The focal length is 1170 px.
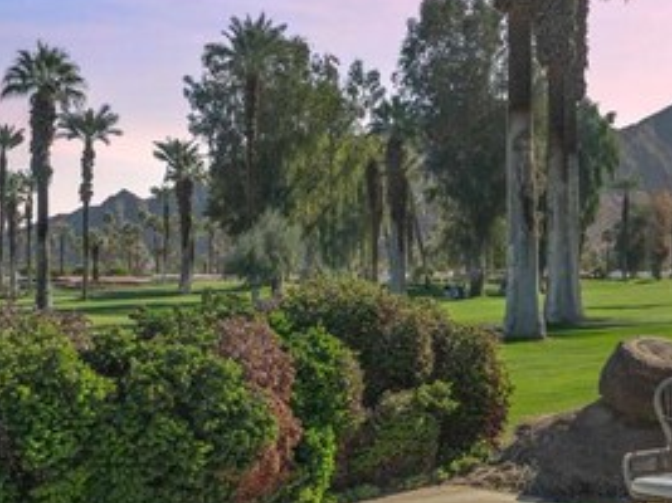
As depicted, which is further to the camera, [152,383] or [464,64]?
[464,64]

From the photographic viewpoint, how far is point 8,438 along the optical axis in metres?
8.06

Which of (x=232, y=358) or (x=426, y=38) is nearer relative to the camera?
(x=232, y=358)

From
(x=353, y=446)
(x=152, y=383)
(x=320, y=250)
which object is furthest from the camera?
(x=320, y=250)

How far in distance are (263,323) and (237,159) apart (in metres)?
59.8

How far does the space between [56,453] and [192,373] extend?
1.07m

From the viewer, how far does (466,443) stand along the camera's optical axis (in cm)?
1133

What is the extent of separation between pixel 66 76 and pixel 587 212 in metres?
32.6

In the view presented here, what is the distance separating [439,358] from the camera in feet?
36.8

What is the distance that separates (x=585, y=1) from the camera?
131ft

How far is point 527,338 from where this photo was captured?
30313 millimetres

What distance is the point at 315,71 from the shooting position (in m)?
65.7

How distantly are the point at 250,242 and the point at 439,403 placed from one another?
43.8 metres

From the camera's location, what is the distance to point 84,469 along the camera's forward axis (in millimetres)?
8254

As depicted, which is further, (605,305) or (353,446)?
(605,305)

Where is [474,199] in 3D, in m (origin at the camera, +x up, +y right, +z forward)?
(2.63, 7.01, 59.08)

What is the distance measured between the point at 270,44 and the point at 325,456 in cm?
5633

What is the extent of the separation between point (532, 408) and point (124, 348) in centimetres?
829

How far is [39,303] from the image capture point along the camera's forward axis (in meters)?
63.9

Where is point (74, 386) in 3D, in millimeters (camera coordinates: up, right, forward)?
(-903, -1722, 8179)

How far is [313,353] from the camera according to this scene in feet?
31.7

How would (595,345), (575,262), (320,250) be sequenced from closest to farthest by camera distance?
(595,345) → (575,262) → (320,250)

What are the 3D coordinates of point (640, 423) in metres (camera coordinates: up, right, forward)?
(-1.43, 2.50, 9.40)
